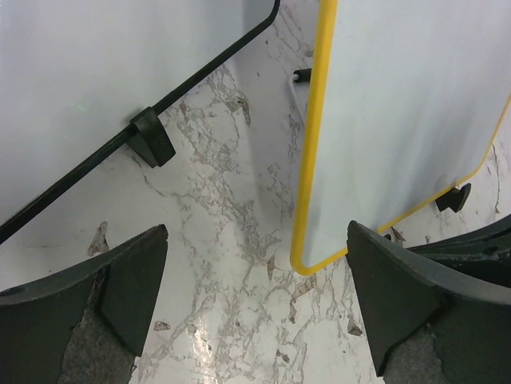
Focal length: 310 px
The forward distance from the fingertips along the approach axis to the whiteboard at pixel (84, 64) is 5 cm.
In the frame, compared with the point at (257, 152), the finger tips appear lower.
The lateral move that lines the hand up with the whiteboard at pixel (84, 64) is 8 cm left.
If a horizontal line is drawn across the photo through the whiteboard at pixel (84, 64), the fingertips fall below it.
